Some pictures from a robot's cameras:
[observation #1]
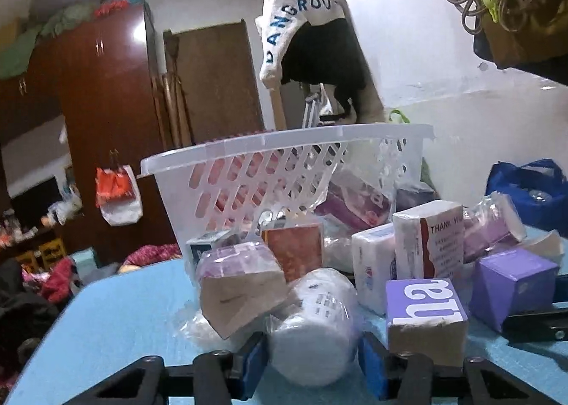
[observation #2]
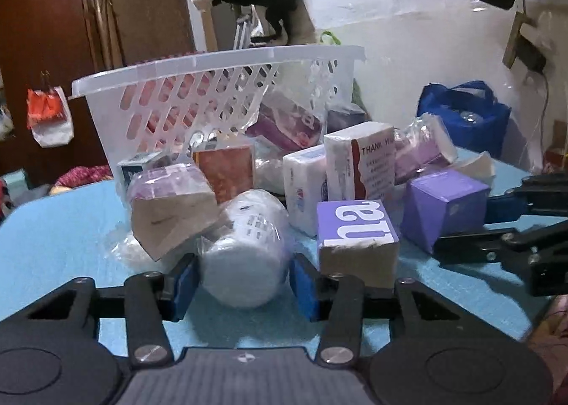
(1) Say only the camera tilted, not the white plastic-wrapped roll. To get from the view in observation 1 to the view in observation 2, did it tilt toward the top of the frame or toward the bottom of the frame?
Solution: toward the bottom of the frame
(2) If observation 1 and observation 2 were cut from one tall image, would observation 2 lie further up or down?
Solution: down
